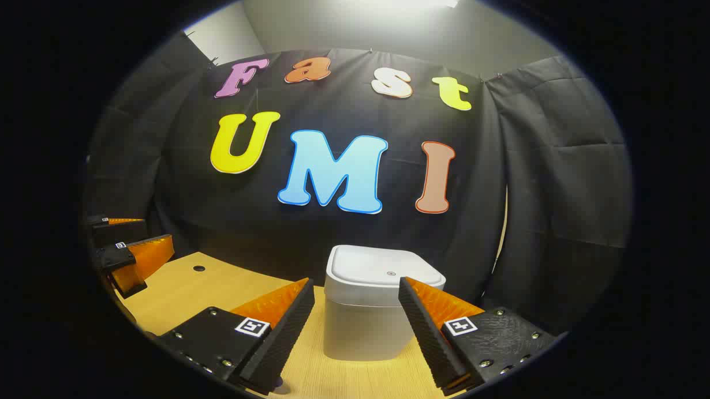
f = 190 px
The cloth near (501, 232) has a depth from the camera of 61.1 centimetres.
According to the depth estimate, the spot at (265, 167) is 58.6 centimetres from the camera.
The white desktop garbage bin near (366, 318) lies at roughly 22.5 centimetres from the camera.
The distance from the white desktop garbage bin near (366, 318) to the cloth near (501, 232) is 74.2 centimetres.
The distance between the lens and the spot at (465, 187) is 67.2 centimetres.
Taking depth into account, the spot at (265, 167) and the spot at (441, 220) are 70.6 centimetres apart.
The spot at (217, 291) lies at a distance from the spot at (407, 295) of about 60.2 centimetres.
